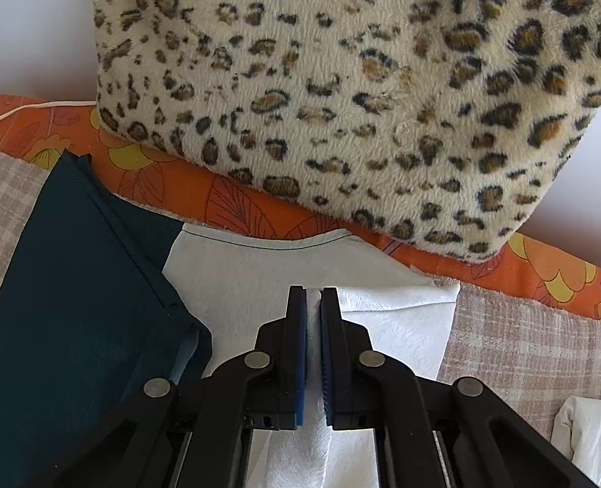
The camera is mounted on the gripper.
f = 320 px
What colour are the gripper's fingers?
The gripper's fingers are black.
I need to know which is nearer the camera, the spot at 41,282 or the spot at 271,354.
The spot at 271,354
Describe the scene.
A two-fingered gripper is pinching a fold of pale fabric that lies next to a dark teal piece. Behind them are a leopard-print cushion and a floral cloth, with a checked fabric underneath.
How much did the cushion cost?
I can't tell the cushion's price from the photo.
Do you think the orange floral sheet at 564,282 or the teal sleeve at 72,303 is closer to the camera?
The teal sleeve
